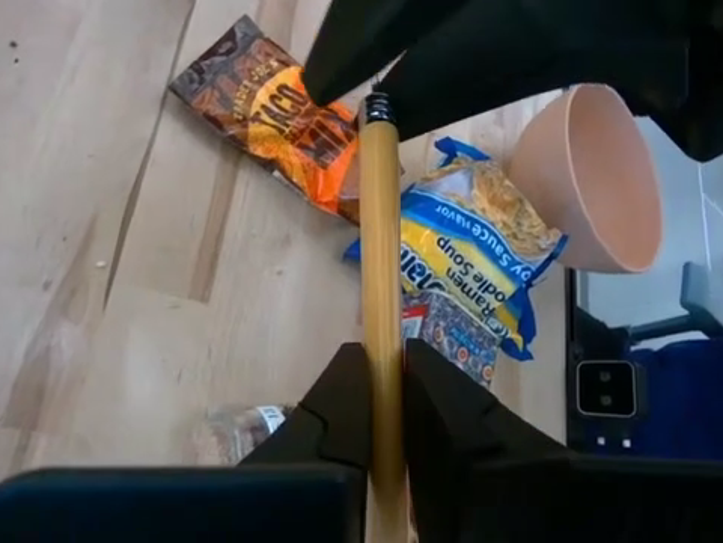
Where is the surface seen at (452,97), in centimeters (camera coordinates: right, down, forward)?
(2.2, -4.2, 12.0)

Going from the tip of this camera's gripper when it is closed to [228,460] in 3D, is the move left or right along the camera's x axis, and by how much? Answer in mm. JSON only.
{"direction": "left", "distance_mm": 55}

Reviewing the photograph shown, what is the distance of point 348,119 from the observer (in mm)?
271

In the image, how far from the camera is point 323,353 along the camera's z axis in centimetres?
26.2

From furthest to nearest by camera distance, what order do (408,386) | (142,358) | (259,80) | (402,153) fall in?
(402,153), (259,80), (142,358), (408,386)

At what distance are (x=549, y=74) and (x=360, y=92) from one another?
0.208 m

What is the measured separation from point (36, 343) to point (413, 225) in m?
0.192

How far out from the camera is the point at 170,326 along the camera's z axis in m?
0.211

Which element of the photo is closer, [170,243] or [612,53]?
[612,53]

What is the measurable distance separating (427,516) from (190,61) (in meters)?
0.241

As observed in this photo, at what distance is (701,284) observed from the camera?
876 mm

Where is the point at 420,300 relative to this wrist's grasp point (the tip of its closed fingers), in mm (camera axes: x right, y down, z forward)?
(28, -4, 157)

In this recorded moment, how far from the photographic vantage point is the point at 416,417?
79 millimetres

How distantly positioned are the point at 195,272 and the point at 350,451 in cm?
18.1

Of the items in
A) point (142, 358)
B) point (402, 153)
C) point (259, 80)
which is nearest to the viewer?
point (142, 358)

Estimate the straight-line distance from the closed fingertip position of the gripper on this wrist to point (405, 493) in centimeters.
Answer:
3.0

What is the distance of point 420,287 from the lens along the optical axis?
0.926ft

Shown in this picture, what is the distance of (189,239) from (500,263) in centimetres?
18.0

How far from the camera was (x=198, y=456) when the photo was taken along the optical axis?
209 mm

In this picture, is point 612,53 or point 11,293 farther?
point 11,293

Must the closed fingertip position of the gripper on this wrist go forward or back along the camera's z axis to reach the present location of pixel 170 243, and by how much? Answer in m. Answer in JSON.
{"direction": "forward", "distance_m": 0.108}

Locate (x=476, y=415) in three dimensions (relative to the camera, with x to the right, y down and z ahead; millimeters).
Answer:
(17, 21, 71)

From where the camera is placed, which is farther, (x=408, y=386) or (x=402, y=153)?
(x=402, y=153)

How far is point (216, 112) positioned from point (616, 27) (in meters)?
0.182

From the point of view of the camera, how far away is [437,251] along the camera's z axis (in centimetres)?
28.4

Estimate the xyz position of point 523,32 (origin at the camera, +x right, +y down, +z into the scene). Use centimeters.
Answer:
(3.8, -5.6, 11.6)

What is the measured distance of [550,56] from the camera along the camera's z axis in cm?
11.6
